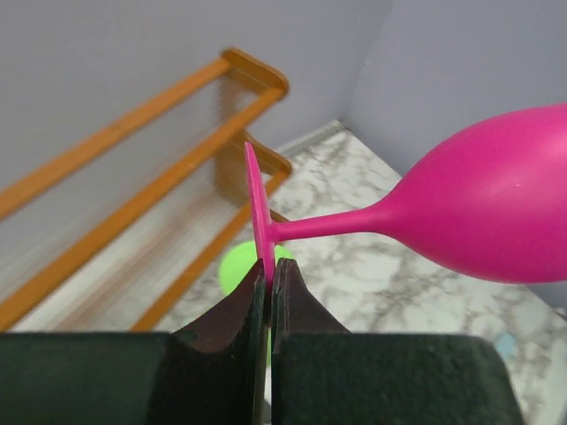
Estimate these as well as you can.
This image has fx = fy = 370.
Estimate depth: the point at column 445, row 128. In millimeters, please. 800 mm.
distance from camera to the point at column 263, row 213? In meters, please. 0.138 m.
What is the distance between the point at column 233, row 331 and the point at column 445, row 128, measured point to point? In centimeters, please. 83.6 cm.
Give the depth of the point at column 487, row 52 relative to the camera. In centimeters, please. 67.7 cm.
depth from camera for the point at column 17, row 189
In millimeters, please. 333 mm.
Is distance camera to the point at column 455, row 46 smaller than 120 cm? Yes.
